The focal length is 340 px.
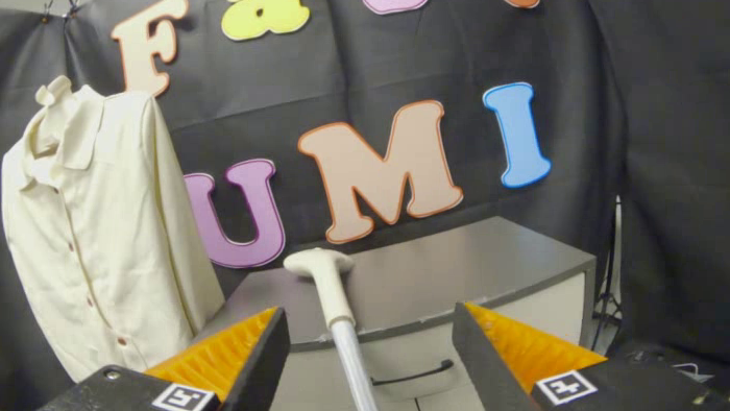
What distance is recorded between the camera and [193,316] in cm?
39.8

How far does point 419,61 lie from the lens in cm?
78.3

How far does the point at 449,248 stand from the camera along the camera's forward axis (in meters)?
0.578

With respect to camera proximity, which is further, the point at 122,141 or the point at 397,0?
the point at 397,0

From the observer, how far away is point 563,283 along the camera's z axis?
0.370 m

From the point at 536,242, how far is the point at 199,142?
779 mm

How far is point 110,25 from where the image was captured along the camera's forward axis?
66.9cm

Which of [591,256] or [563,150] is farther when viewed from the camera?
[563,150]

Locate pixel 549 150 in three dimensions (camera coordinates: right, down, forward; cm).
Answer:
(52.2, -16.5, 83.9)

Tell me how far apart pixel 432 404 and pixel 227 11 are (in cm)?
108.7

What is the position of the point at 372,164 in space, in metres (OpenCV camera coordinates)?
(0.018, -0.112, 0.796)

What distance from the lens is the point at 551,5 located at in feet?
2.623

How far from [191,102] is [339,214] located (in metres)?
0.501

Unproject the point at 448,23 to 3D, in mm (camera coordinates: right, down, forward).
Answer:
(233, -573, 781)

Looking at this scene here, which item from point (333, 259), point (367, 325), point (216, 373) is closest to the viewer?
point (216, 373)

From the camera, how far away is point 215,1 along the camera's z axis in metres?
0.709

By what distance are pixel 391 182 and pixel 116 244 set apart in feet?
2.020

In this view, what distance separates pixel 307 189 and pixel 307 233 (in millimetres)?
124

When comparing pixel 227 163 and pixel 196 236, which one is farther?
pixel 227 163

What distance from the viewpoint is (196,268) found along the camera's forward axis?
43.0 centimetres

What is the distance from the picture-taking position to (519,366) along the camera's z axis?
0.091 metres

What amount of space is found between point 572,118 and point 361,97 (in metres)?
0.619

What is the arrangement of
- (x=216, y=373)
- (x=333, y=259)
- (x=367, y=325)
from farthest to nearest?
(x=333, y=259), (x=367, y=325), (x=216, y=373)
